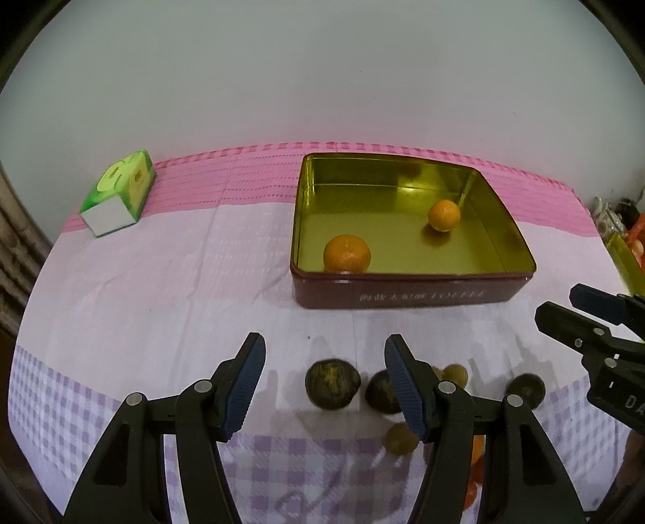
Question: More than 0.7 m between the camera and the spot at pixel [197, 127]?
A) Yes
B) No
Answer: B)

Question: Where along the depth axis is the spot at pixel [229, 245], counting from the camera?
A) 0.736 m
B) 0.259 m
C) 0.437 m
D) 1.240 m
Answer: B)

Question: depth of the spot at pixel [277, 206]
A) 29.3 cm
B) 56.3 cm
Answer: A)

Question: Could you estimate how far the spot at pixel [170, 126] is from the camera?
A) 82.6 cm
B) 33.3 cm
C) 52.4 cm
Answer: B)

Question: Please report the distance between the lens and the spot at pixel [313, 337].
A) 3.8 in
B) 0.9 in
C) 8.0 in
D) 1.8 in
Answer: C)

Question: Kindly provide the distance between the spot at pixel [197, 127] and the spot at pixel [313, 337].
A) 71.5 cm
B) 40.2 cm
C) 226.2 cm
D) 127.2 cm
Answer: B)

